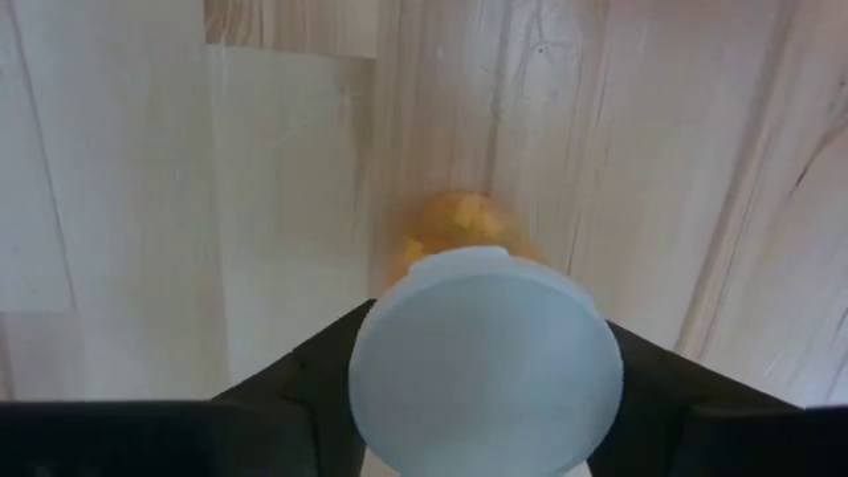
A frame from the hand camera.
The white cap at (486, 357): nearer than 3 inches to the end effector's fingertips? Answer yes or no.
Yes.

